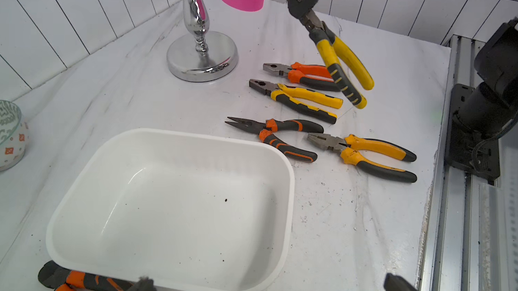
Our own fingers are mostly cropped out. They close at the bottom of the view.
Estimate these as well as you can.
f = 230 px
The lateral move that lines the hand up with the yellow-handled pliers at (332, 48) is 0.066 m right.
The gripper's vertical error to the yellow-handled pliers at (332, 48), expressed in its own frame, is 0.072 m up.
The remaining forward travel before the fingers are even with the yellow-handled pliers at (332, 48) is 0.181 m.
